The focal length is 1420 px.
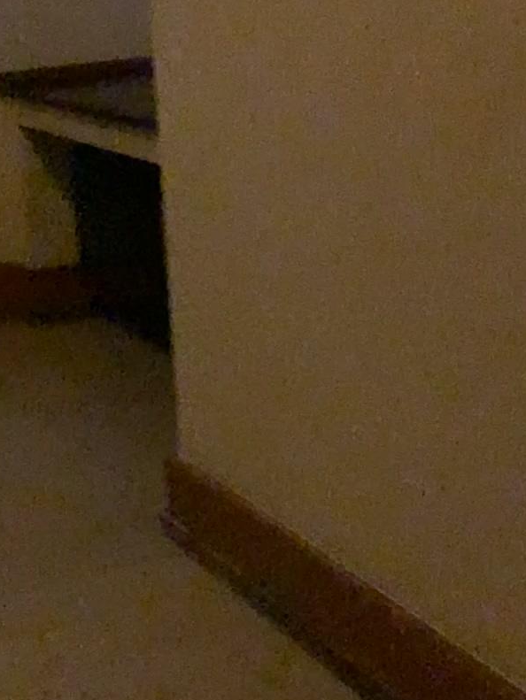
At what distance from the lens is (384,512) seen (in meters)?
2.70

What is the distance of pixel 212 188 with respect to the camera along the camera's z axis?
3.09 meters

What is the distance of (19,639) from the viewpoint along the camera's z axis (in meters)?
3.02

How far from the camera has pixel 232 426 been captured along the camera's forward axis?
128 inches

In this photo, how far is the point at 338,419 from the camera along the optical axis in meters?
2.78

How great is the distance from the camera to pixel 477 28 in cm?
218

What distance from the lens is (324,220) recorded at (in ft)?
8.76

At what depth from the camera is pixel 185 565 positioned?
3.34m
